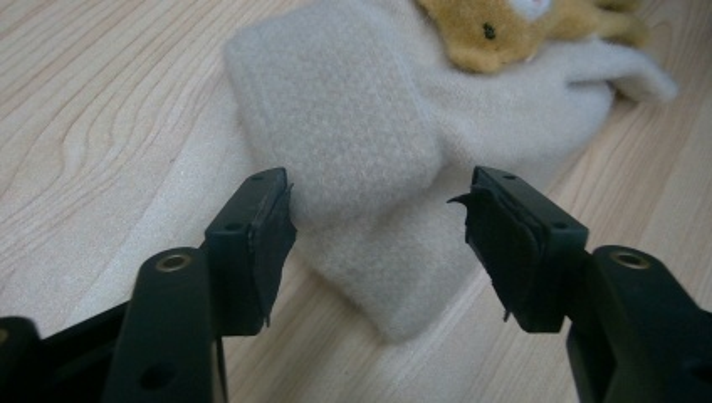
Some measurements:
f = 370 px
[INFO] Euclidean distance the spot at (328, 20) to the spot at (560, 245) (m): 0.090
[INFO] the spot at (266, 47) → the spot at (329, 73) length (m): 0.022
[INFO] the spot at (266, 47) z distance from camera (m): 0.110
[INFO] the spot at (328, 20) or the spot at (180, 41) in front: spot at (328, 20)
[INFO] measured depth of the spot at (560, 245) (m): 0.071
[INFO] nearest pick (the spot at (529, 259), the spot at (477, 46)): spot at (529, 259)
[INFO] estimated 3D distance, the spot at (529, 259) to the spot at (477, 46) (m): 0.098
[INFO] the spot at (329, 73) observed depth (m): 0.105
